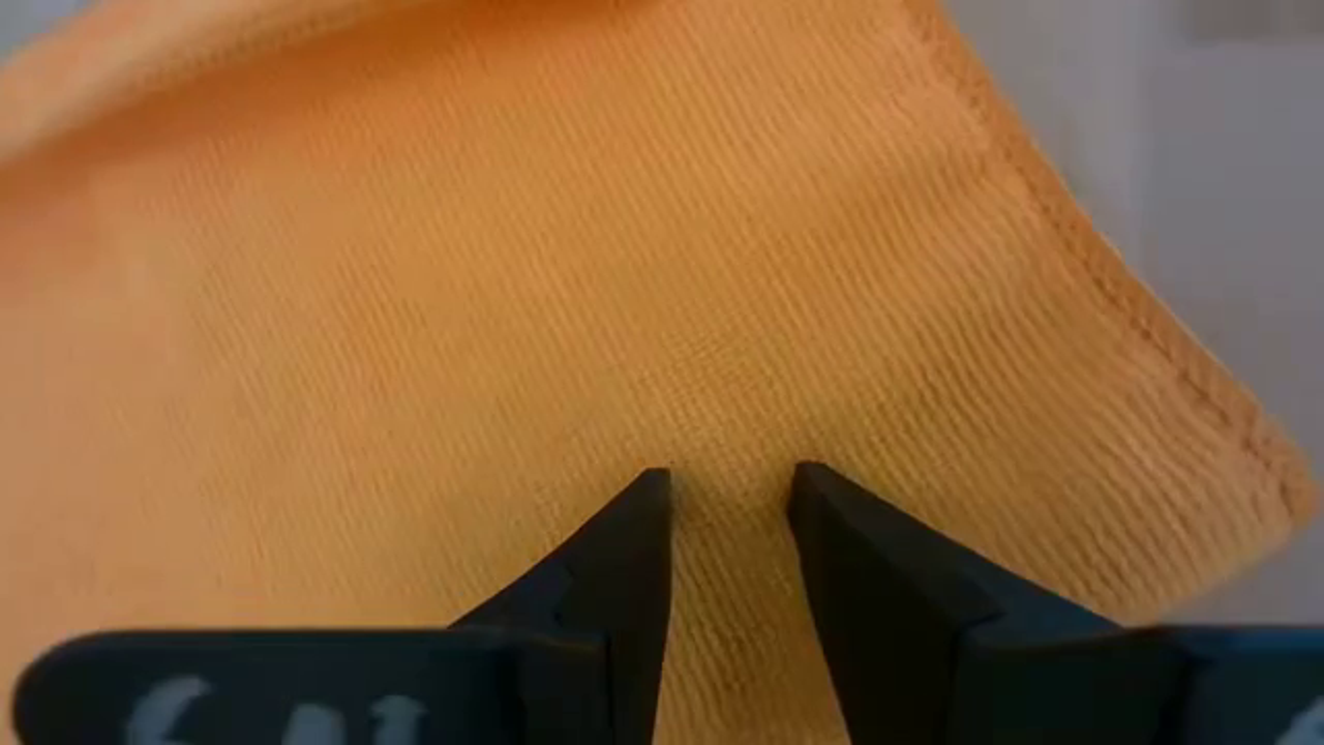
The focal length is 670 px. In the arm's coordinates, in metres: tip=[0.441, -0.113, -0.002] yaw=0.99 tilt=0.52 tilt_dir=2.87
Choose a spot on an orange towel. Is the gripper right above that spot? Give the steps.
Orange towel: pixel (518, 270)
Where the gripper would land: (730, 496)
Error right in the image ≈ -0.039 m
Error up in the image ≈ 0.041 m
Image right, in the arm's axes = (cos(yaw), sin(yaw)) = (cos(0.99), sin(0.99)) = (0.549, 0.836)
Image up, in the arm's axes = (-sin(yaw), cos(yaw)) = (-0.836, 0.549)
Move = error right * image right + error up * image up = -0.039 * (0.549, 0.836) + 0.041 * (-0.836, 0.549) = (-0.056, -0.010) m
New position = tip + move = (0.441, -0.113) + (-0.056, -0.010) = (0.385, -0.123) m
Distance to move = sqrt((-0.056)^2 + (-0.010)^2) = 0.057 m
Lined up (within 0.02 m)? 0.057 >= 0.02, so no
